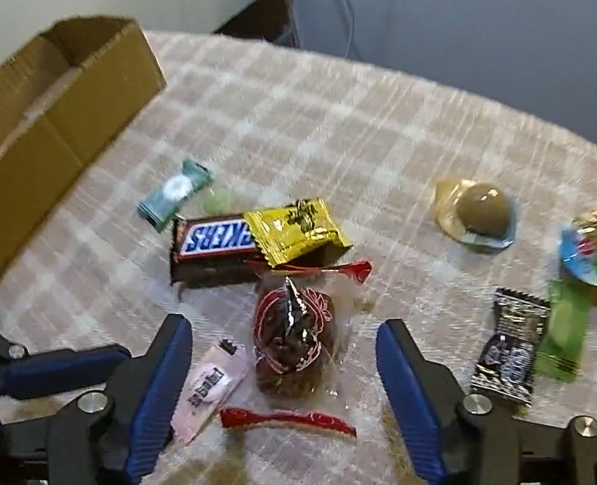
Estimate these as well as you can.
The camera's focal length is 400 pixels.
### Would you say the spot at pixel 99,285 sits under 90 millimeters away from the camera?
No

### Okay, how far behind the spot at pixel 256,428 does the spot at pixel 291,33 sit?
The camera's distance to the spot at pixel 291,33 is greater than its distance to the spot at pixel 256,428 by 615 millimeters.

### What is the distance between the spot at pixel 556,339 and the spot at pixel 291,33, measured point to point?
The Euclidean distance from the spot at pixel 556,339 to the spot at pixel 291,33 measures 803 millimeters.

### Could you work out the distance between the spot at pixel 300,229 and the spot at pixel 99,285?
The real-world distance between the spot at pixel 300,229 and the spot at pixel 99,285 is approximately 121 millimeters.

